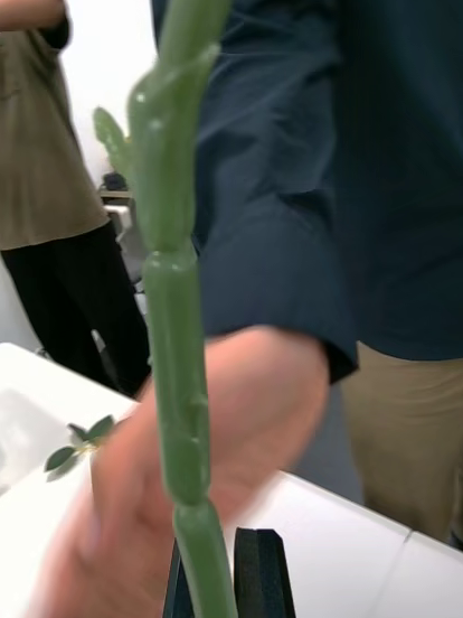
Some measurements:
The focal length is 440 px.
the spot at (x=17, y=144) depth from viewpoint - 1.175 meters.
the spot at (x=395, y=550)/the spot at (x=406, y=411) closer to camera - The spot at (x=395, y=550).
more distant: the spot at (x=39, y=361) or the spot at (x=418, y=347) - The spot at (x=39, y=361).
